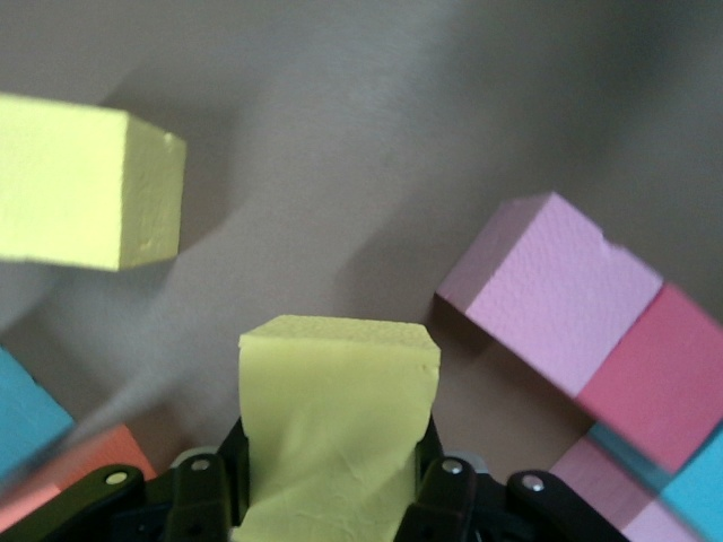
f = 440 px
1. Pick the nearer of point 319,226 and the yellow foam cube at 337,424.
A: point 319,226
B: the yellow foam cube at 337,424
B
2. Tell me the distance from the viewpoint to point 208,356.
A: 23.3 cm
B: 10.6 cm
A
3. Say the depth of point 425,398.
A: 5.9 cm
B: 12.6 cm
B
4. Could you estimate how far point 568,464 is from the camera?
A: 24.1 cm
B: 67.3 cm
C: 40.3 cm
A
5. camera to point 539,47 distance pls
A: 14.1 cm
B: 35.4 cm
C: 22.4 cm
C
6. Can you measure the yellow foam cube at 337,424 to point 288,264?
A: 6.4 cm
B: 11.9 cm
B
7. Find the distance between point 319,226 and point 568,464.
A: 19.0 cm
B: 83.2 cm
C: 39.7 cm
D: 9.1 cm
A
